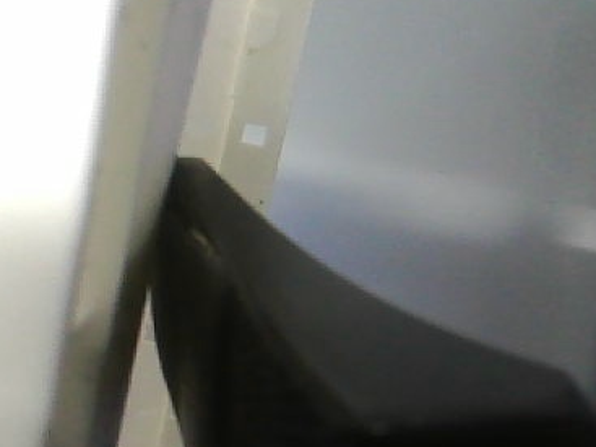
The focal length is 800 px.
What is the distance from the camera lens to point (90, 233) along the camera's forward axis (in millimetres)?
89

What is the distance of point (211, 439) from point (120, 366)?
2.4 centimetres

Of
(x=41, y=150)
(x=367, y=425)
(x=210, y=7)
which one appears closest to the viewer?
(x=367, y=425)

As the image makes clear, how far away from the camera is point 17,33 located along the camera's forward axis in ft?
0.277

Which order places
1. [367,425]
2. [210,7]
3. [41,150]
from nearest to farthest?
[367,425]
[41,150]
[210,7]

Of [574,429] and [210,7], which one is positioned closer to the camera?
[574,429]

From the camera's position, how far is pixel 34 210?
0.280 ft

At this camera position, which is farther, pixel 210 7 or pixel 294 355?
pixel 210 7

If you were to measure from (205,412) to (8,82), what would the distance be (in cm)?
4.5

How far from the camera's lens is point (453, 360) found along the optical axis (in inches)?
2.73

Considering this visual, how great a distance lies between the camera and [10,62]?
0.084 metres

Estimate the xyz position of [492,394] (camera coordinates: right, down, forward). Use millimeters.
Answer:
(15, 13, 62)

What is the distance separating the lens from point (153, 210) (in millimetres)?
115

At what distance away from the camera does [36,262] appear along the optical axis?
86 mm

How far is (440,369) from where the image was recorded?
67 millimetres

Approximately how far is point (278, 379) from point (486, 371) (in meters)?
0.017

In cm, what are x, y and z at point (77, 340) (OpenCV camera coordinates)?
(-2.6, 1.4, 9.1)

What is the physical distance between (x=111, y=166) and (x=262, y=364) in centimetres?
3.2

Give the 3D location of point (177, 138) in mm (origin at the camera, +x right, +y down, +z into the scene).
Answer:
(-19, -13, 126)

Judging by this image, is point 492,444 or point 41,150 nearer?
point 492,444

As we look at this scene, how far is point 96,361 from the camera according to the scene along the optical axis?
0.328ft
